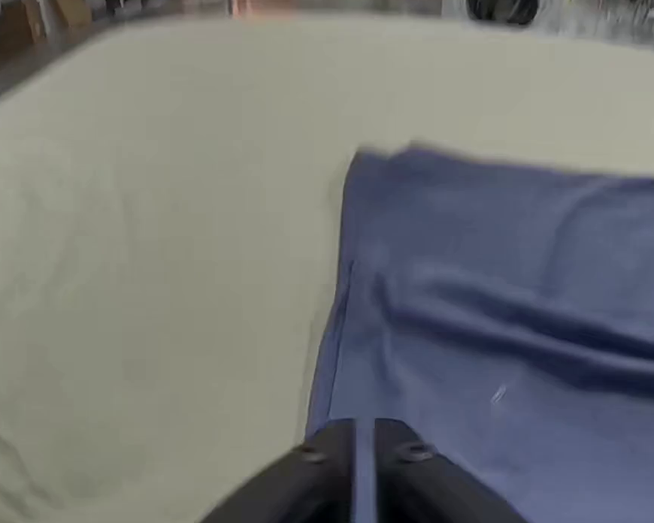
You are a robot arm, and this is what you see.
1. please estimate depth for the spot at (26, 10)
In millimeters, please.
3460 millimeters.
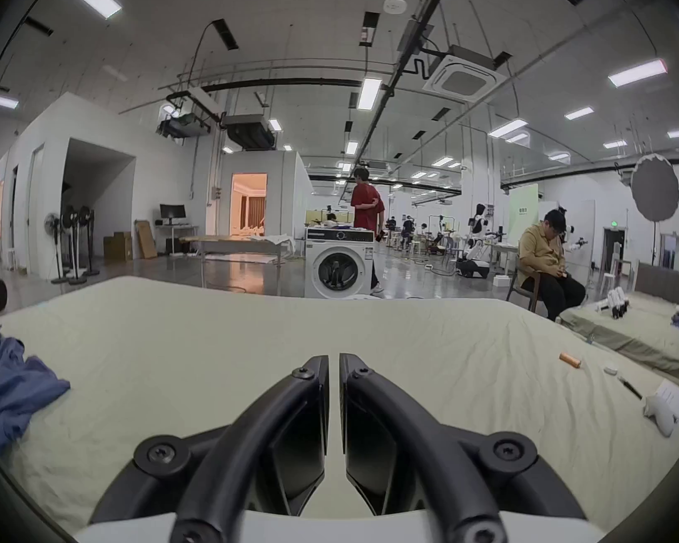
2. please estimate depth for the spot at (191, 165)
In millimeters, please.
5430 millimeters.
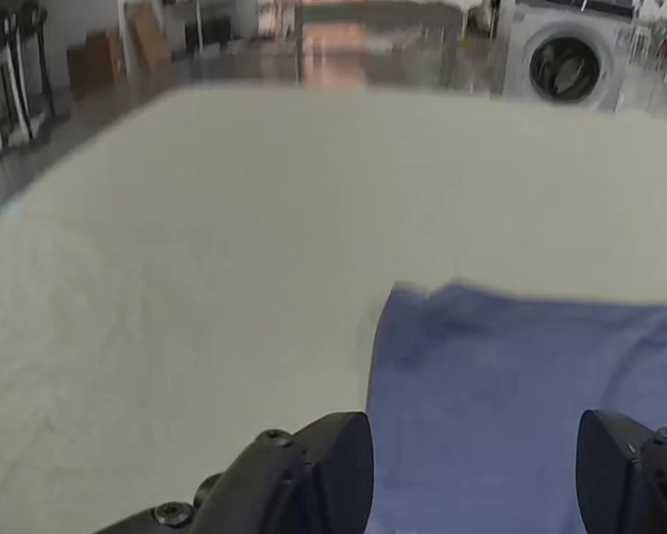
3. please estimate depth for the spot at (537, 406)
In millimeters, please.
235 millimeters.
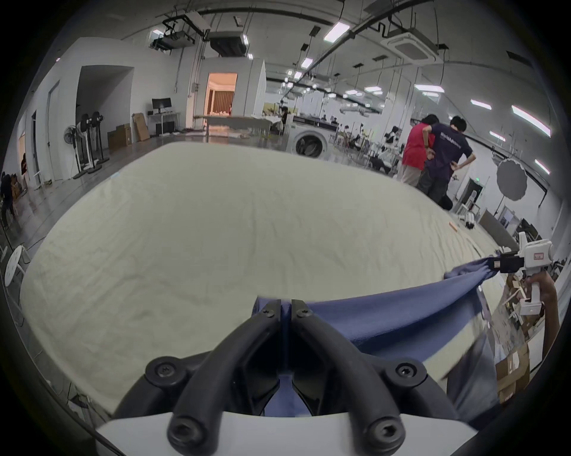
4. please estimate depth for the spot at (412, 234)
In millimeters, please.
482 millimeters.
